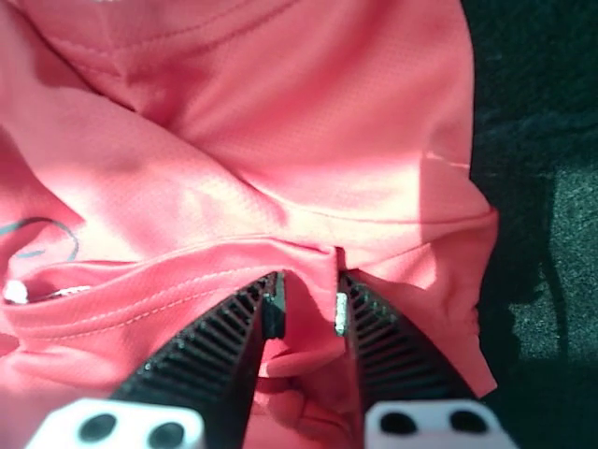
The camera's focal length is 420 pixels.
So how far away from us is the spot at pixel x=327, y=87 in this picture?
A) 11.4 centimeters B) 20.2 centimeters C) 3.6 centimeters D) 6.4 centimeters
A
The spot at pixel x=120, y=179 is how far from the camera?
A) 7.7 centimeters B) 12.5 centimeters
B
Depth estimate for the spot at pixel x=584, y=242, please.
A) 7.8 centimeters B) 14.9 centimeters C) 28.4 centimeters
B
